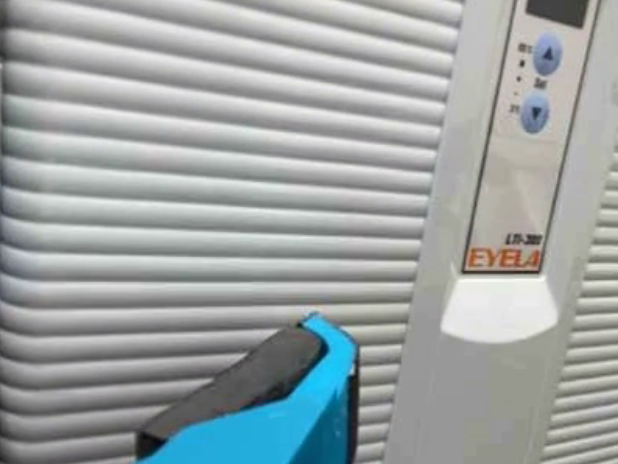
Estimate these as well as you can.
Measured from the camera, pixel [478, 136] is 21.5 centimetres away.
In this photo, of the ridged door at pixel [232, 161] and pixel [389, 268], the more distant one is pixel [389, 268].
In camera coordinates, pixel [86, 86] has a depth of 15.6 centimetres.
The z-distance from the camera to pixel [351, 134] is 19.1 centimetres.
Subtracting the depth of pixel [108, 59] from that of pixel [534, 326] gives 9.0 centimetres.
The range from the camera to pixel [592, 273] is 25.8 centimetres.
